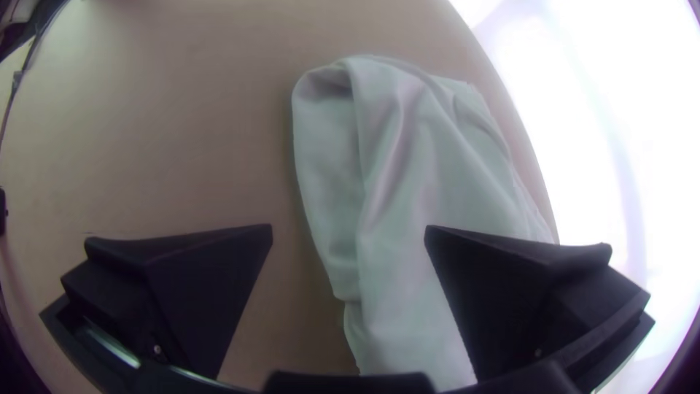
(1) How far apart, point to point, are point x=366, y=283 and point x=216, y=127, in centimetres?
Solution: 14.4 cm
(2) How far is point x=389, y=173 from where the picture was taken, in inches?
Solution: 6.0 in
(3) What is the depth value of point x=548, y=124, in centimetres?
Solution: 35.8 cm
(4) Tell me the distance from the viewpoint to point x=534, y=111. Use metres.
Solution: 0.378 m
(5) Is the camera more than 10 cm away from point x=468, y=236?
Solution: No
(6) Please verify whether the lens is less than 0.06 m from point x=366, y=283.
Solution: No
